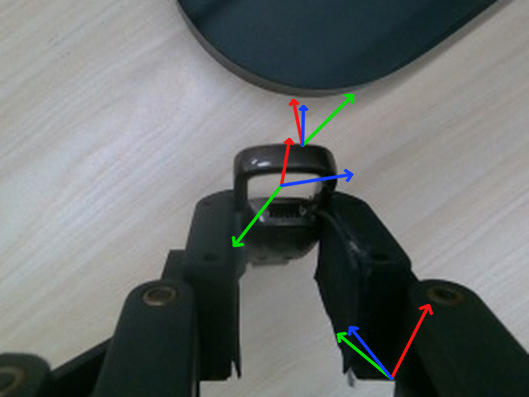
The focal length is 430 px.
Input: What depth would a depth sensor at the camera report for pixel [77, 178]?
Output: That's 0.22 meters.
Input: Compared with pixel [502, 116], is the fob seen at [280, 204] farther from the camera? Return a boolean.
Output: False
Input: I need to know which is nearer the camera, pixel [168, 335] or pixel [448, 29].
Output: Pixel [168, 335].
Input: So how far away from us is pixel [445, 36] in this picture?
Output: I'd estimate 0.22 meters.
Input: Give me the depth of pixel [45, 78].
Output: Pixel [45, 78] sits about 0.22 meters away.
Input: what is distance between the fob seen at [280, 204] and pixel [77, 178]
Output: Straight line: 0.16 meters.
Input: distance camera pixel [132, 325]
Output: 0.06 meters from the camera.
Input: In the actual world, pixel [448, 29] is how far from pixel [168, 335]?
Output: ~0.22 meters
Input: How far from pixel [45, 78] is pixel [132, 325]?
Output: Straight line: 0.20 meters.
